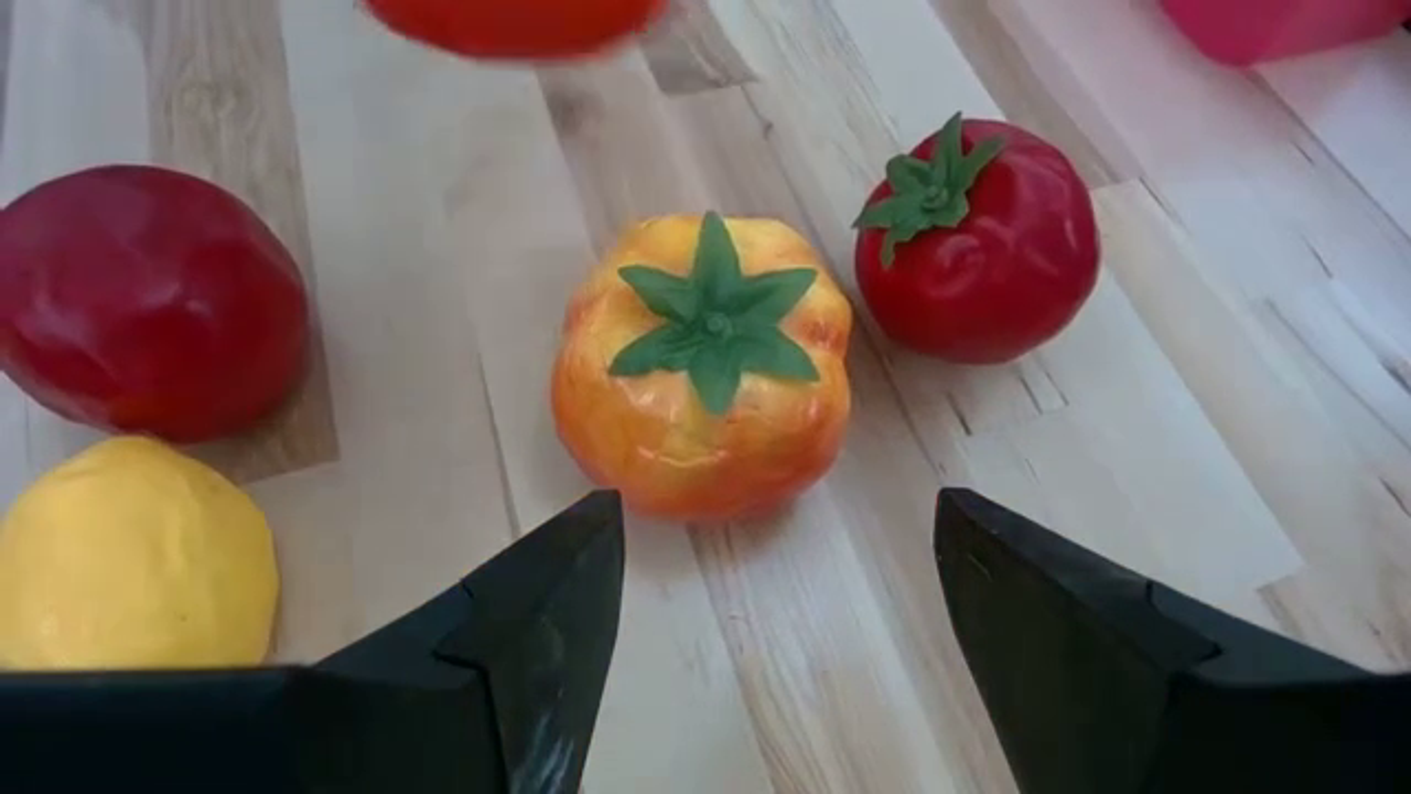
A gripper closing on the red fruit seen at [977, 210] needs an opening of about 6.5cm.
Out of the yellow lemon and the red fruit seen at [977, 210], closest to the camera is the yellow lemon.
